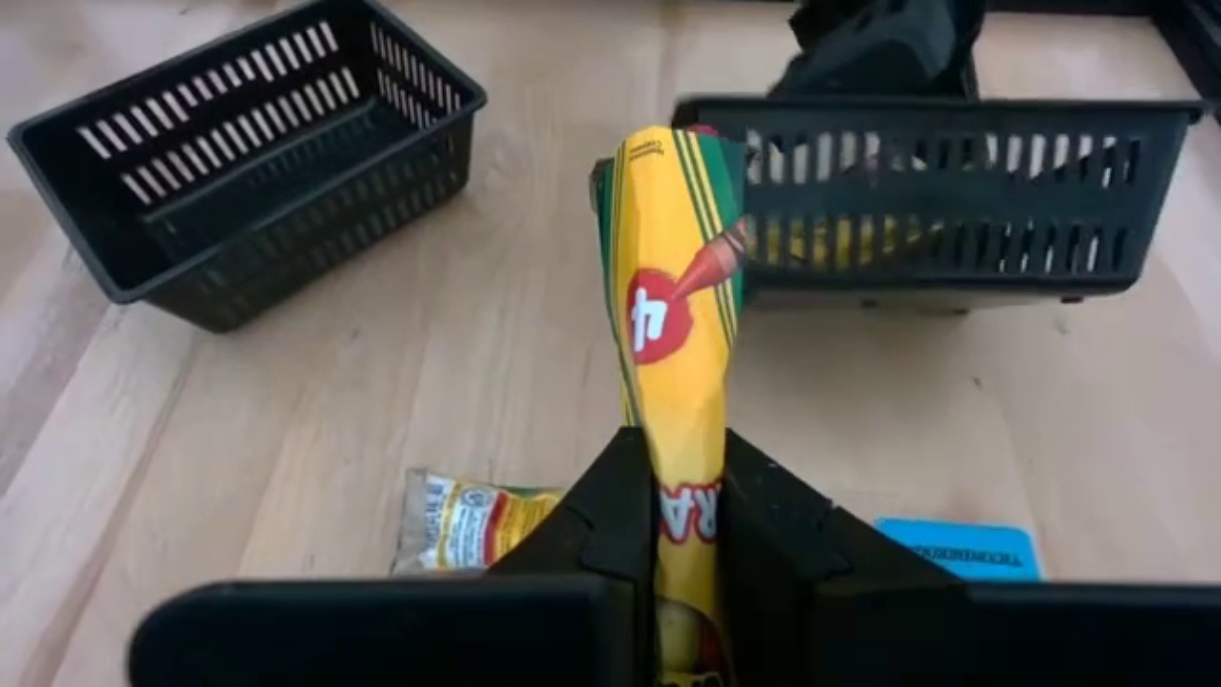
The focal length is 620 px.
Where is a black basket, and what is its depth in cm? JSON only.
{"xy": [231, 170], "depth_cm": 29.6}
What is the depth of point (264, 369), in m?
0.251
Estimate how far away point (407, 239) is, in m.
0.286
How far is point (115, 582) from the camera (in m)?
0.209
